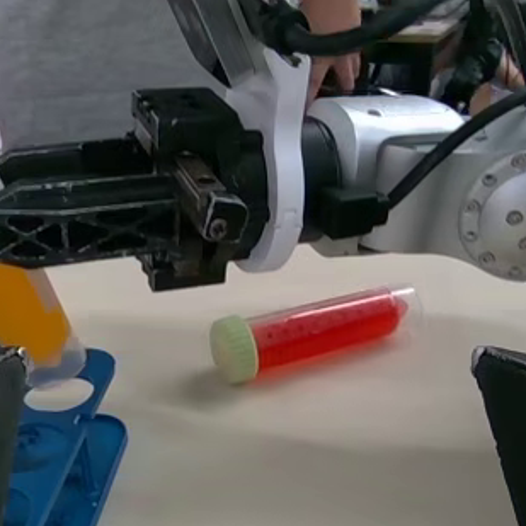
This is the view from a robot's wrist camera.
Q: How far into the scene is the red tube, counting from the camera?
(1) 68.7 cm (2) 35.6 cm
A: (2)
Q: To grasp the red tube, what opening width is needed?
(1) 4.8 cm (2) 2.9 cm
A: (2)
